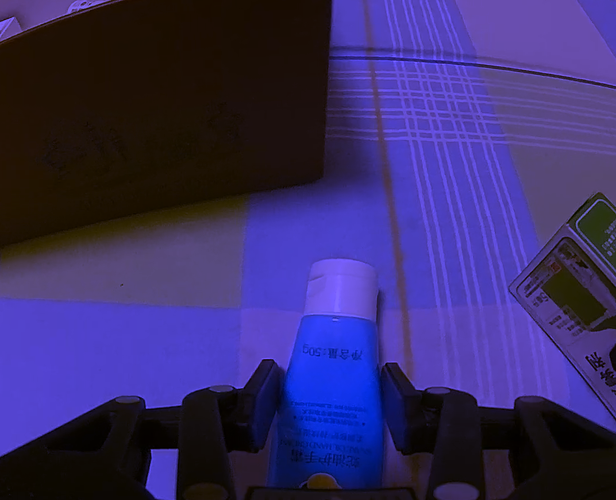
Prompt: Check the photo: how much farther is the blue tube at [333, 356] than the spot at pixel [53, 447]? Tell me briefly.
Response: 0.077 meters farther.

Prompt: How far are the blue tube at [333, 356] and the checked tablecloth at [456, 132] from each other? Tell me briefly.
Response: 0.155 meters

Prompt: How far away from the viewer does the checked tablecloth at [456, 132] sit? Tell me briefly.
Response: Somewhere near 0.229 meters.

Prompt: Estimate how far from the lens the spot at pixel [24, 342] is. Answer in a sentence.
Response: The spot at pixel [24, 342] sits about 0.176 meters away.

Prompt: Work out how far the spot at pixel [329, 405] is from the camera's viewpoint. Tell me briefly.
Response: Approximately 0.135 meters.

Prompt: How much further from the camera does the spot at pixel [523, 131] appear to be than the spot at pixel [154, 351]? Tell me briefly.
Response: 0.057 meters more distance.

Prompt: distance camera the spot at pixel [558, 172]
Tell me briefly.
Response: Maybe 0.217 meters.

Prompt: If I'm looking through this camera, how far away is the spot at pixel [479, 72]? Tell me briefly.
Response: Roughly 0.256 meters from the viewpoint.

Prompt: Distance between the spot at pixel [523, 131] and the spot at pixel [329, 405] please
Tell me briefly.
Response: Estimated: 0.200 meters.

